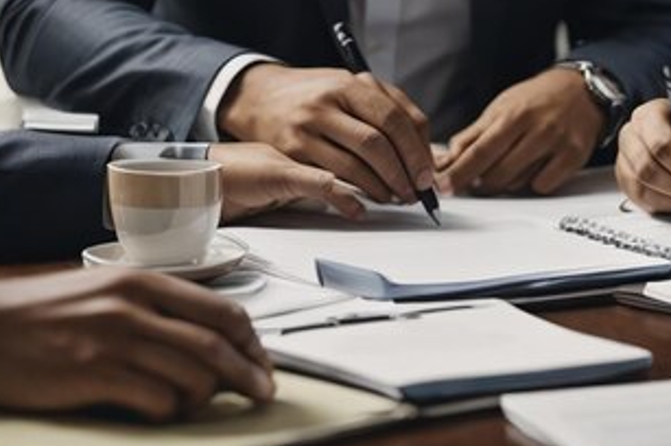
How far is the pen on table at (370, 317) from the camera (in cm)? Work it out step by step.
Edge pixels: (261, 332), (480, 305)
Actual size: about 16.5 cm
Size in the image = sqrt((480 - 261)^2 + (332 - 305)^2) = 221 px
Focal length: about 1860 px
Depth = focal length * actual size / size in the image = 1860 * 16.5 / 221 = 138.9 cm
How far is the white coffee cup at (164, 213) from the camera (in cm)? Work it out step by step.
Edge pixels: (109, 213), (220, 213)
Actual size: about 9.0 cm
Size in the image = 220 - 109 = 111 px
Depth = focal length * actual size / size in the image = 1860 * 9.0 / 111 = 150.8 cm
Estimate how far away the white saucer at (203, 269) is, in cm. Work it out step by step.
Edge pixels: (82, 264), (246, 256)
Actual size: about 13.7 cm
Size in the image = sqrt((246 - 82)^2 + (264 - 256)^2) = 164 px
Depth = focal length * actual size / size in the image = 1860 * 13.7 / 164 = 155.4 cm
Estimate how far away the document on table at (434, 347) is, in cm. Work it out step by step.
Edge pixels: (263, 337), (649, 367)
Actual size: about 26.9 cm
Size in the image = sqrt((649 - 263)^2 + (367 - 337)^2) = 387 px
Depth = focal length * actual size / size in the image = 1860 * 26.9 / 387 = 129.3 cm
